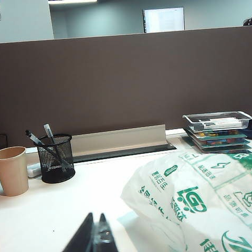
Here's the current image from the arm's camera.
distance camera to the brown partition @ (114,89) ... 0.756m
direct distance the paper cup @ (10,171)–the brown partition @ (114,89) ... 0.392m
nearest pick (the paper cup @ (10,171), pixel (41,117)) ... The paper cup @ (10,171)
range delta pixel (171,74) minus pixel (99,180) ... 0.215m
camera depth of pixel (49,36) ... 2.320m
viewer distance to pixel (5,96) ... 0.700m
